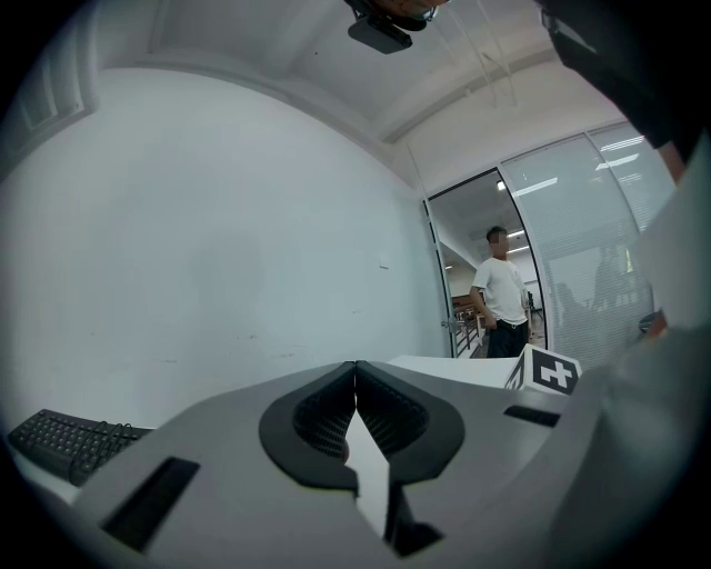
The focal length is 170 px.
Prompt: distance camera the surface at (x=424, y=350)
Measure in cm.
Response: 130.7 centimetres.

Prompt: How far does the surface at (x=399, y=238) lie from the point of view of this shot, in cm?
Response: 133.7 centimetres.

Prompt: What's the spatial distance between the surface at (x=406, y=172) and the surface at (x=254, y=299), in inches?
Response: 110.5 inches.

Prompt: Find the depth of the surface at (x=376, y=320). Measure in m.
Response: 0.959 metres.

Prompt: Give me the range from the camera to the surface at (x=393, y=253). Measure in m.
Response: 1.225 metres.

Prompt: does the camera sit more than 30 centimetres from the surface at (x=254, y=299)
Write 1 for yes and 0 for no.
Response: 1

